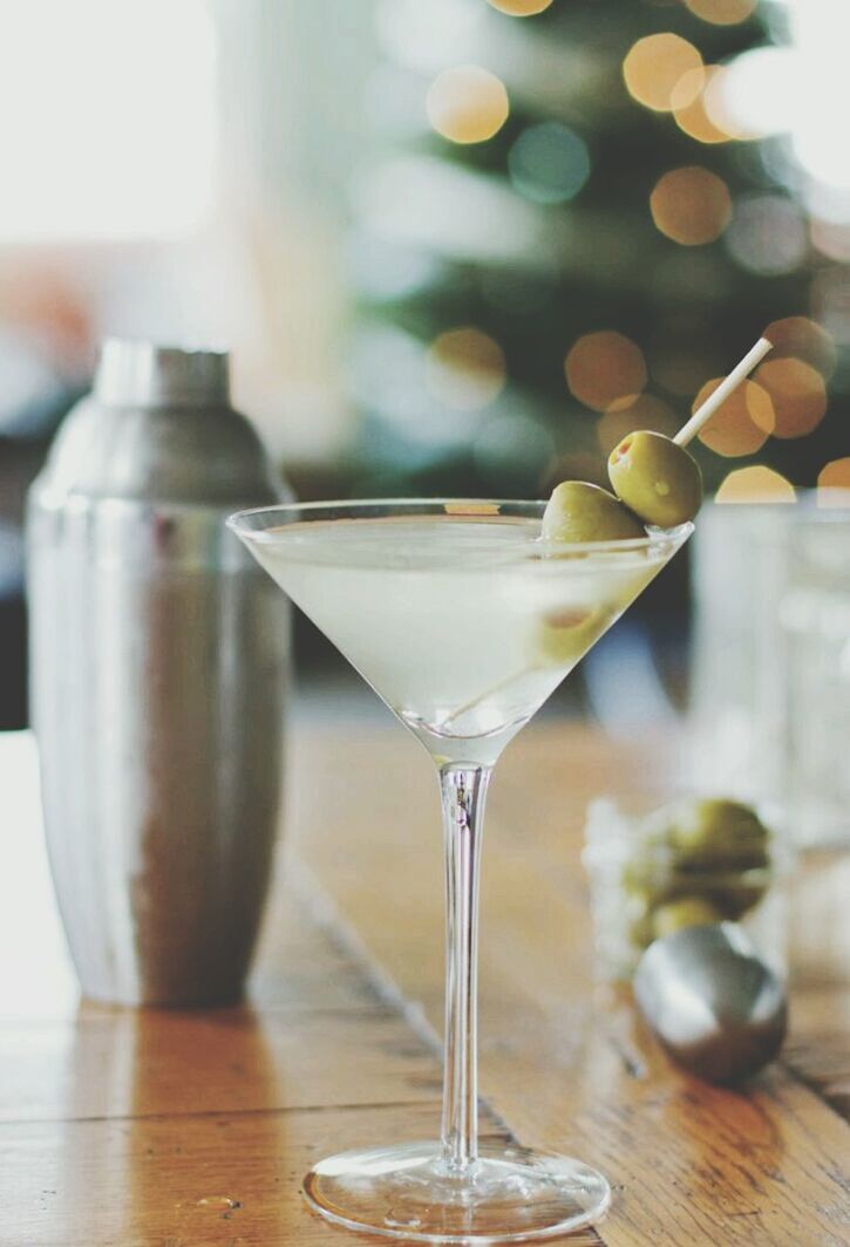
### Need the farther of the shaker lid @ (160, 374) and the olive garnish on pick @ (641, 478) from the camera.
the shaker lid

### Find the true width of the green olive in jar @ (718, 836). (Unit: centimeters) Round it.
about 2 centimeters

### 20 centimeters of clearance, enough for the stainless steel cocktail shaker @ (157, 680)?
yes

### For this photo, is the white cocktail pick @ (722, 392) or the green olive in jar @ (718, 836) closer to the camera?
the white cocktail pick

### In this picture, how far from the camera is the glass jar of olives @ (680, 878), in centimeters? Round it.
about 81 centimeters

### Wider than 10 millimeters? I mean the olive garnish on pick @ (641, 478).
yes

